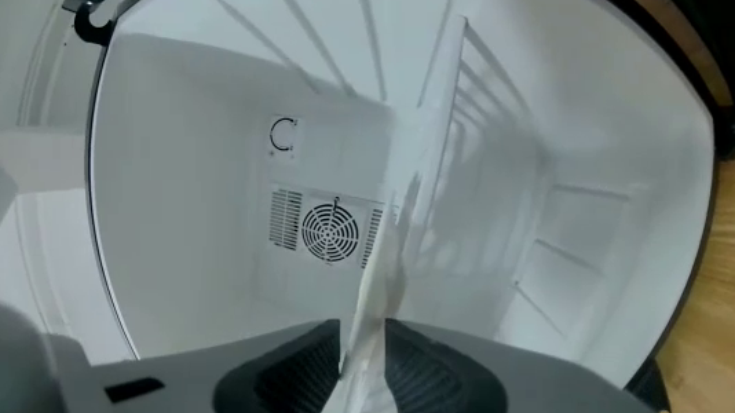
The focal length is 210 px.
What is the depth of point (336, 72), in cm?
16.1
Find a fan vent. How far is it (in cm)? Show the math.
Location: (331, 236)
Edge pixels: (318, 207), (344, 259)
Size in pixels = √((344 − 318)² + (259 − 207)²) = 58 px
Actual size ≈ 7.8 cm
Depth = focal length × actual size / size in pixels = 210 × 7.8 / 58 = 28.2 cm
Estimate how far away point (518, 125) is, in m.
0.177
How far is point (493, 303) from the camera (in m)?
0.252
